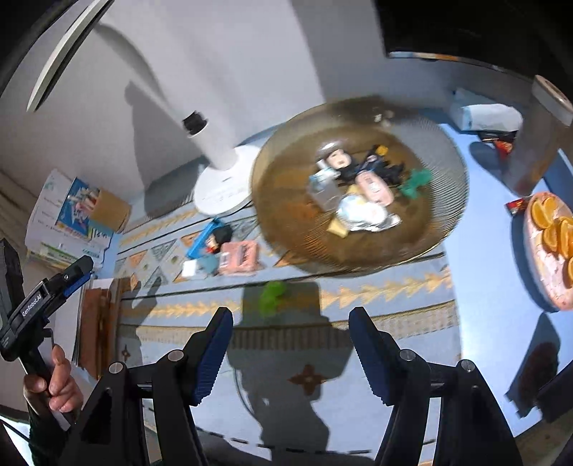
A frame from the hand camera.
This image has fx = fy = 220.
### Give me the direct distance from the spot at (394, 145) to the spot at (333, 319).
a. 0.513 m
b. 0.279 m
b

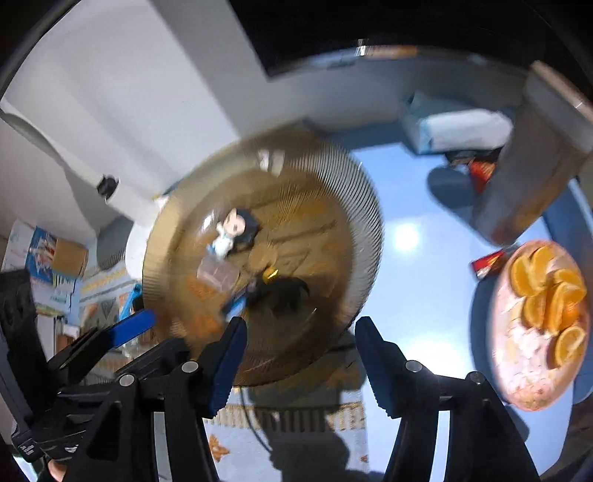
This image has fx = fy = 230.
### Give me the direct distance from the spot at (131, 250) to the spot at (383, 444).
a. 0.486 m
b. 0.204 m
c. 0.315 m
a

